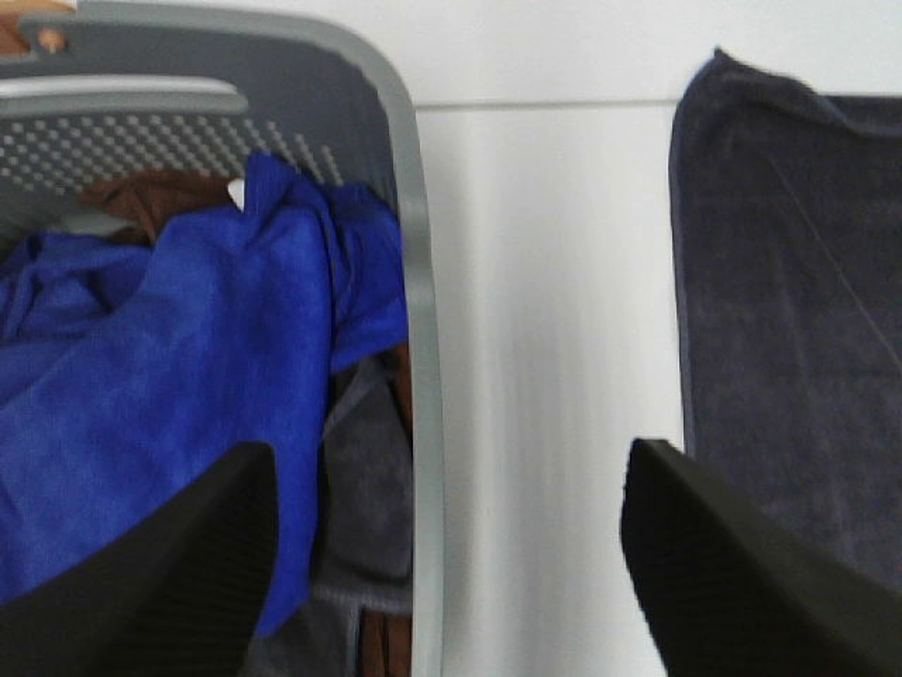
is the blue cloth located at 171,367 more right than the gripper fingers
Return a boolean. False
How far does the hand need to go straight ahead to be even with the blue cloth located at 171,367? 18.2 centimetres
